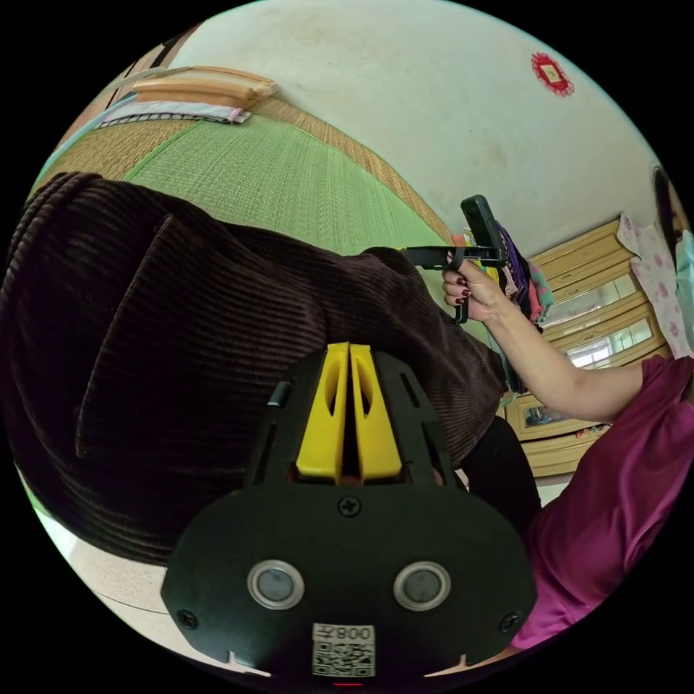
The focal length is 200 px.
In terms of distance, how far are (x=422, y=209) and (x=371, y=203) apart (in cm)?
87.3

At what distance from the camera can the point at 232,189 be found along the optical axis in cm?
31.5

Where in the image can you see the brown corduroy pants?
(180,340)

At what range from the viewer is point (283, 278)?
27.1 cm

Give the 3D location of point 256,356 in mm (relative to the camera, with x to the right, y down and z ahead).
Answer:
(-108, 3, 222)

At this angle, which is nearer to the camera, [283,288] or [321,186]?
[283,288]

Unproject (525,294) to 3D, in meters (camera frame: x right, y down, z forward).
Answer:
(1.688, -0.567, 1.464)

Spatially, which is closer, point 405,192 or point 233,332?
point 233,332

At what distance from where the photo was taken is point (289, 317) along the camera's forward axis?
26.2 cm

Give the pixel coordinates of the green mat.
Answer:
(283, 174)

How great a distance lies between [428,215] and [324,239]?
137.6 cm

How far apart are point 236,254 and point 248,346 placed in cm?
12.5

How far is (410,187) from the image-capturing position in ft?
4.13

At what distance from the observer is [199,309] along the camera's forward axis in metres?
0.18

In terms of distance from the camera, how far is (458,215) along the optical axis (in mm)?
1618

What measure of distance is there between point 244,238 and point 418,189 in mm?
1830

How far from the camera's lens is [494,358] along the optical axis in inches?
43.46

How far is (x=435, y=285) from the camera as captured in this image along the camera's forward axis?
0.87 metres

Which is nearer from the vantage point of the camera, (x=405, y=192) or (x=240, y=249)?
(x=240, y=249)
